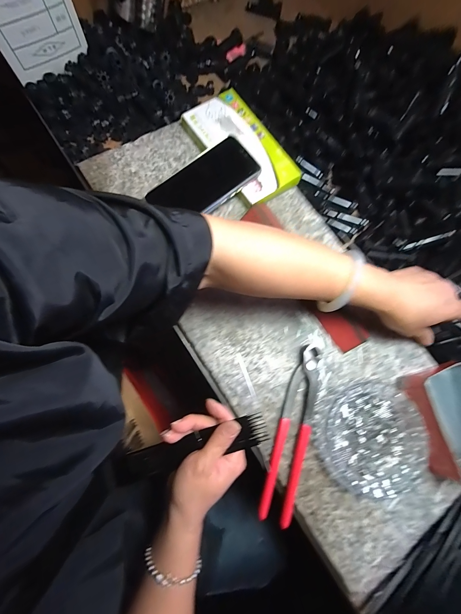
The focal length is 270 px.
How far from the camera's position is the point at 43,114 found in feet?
1.280

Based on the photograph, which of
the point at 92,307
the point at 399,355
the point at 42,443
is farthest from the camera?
the point at 399,355

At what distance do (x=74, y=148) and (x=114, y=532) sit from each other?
19.71 inches

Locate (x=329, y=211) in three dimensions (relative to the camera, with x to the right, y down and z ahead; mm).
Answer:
(155, -150, 421)

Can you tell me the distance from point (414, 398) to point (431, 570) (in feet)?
0.594

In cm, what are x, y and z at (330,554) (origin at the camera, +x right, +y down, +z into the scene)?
(11.1, 27.4, 29.7)

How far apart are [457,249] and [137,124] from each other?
51.3 centimetres

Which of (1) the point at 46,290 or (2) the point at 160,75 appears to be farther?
(2) the point at 160,75

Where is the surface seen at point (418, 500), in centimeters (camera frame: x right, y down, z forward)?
(22.4, 23.1, 32.1)

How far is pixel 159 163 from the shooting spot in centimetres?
39.7

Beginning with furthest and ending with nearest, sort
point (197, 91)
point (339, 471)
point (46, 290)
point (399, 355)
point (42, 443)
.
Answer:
point (197, 91) > point (399, 355) > point (339, 471) > point (42, 443) > point (46, 290)

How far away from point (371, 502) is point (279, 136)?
1.718ft

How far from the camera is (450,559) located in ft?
0.964

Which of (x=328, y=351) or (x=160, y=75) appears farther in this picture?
(x=160, y=75)

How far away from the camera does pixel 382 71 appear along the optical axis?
419 mm

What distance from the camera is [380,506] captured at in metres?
0.314

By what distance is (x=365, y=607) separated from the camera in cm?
29.8

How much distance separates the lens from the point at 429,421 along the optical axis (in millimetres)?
318

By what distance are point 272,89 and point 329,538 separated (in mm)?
638

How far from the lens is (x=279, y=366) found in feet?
1.125

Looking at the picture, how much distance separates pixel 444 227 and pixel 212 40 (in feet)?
1.614

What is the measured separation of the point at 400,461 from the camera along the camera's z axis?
31.8 cm

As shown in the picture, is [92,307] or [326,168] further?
[326,168]
